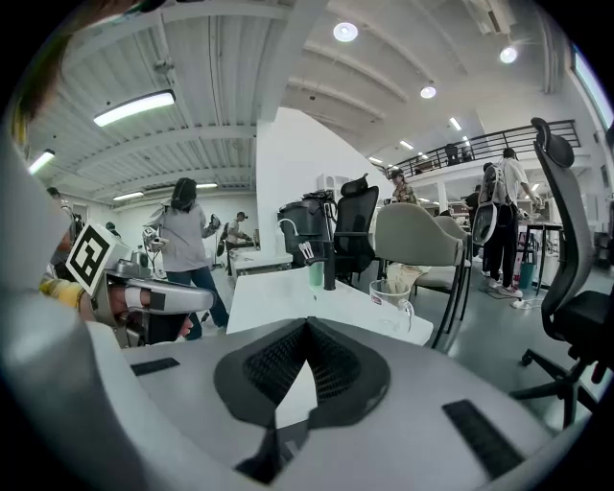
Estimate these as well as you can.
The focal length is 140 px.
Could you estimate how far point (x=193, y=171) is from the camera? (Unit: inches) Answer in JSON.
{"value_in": 116.4}
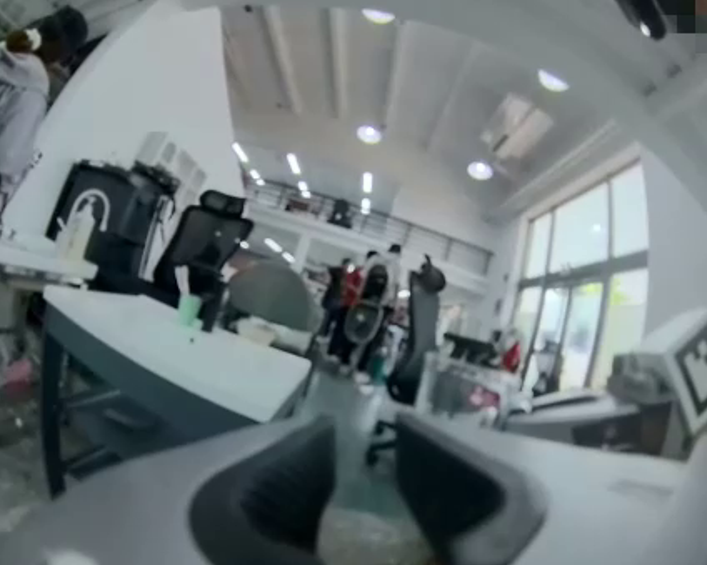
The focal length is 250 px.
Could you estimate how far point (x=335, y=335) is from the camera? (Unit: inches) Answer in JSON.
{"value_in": 111.9}
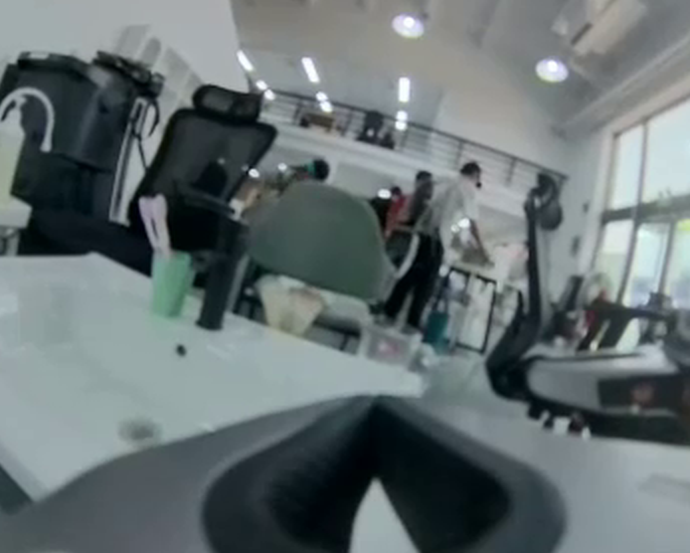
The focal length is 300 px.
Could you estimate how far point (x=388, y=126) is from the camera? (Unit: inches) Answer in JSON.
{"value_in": 221.6}
